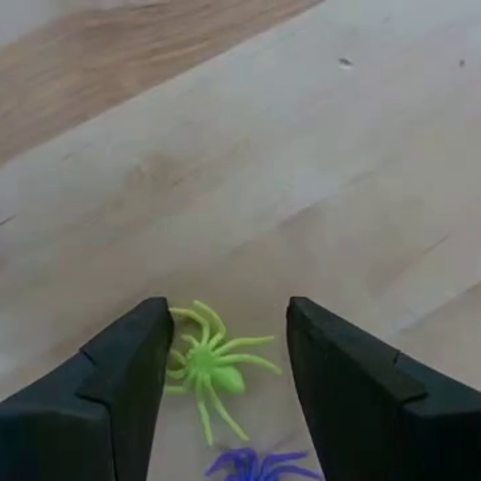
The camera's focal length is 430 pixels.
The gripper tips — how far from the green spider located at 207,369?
1.4 cm

